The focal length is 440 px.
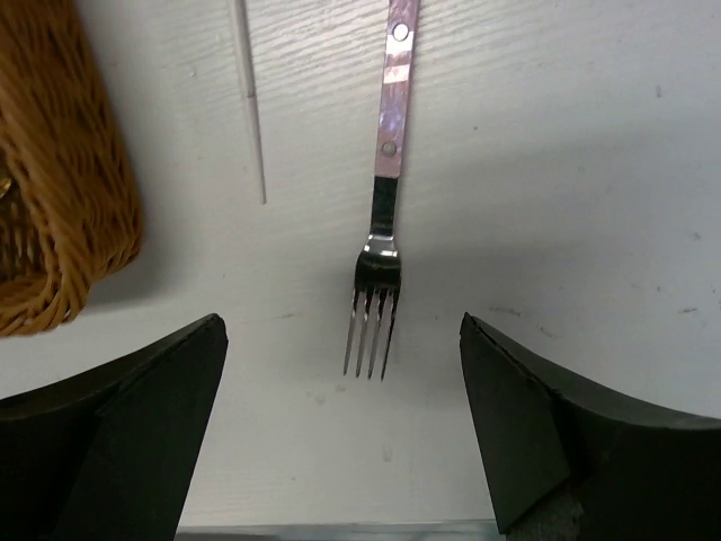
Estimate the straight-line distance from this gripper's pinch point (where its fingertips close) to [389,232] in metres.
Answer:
0.078

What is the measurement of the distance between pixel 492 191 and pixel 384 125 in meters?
0.057

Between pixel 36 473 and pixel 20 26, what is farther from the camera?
pixel 20 26

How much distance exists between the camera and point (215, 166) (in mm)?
218

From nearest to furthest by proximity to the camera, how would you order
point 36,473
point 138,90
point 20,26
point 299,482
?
point 36,473, point 20,26, point 138,90, point 299,482

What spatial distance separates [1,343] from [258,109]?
237 mm

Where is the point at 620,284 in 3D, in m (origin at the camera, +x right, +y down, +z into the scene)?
(0.124, 0.003, 0.208)

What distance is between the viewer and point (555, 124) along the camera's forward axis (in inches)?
7.39

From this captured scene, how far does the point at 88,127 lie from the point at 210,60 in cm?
6.2

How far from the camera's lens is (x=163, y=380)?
0.336 feet

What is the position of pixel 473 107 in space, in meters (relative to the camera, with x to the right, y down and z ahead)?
(0.049, -0.074, 0.190)

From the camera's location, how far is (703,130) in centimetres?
18.0

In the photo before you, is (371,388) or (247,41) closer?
(247,41)

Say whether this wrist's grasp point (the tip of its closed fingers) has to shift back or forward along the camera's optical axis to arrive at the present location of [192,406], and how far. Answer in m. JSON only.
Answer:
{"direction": "back", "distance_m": 0.030}

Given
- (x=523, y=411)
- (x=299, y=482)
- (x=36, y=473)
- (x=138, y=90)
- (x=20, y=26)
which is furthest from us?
(x=299, y=482)

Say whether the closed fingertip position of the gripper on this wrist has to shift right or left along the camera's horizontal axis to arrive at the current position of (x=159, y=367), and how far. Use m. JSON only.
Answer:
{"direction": "left", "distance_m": 0.040}

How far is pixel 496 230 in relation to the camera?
0.208m

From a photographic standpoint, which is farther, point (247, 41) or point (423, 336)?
point (423, 336)

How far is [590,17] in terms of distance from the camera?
172 millimetres

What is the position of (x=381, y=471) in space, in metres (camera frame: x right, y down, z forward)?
(0.013, 0.121, 0.273)

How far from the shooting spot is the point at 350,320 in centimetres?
23.8

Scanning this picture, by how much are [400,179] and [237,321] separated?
0.399ft

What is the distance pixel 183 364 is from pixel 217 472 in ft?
0.722

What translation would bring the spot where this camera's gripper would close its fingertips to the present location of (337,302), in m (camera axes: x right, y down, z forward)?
(-0.006, -0.003, 0.086)

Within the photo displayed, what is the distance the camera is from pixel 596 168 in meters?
0.192

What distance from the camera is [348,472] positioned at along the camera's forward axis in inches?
10.94

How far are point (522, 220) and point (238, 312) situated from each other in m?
0.157
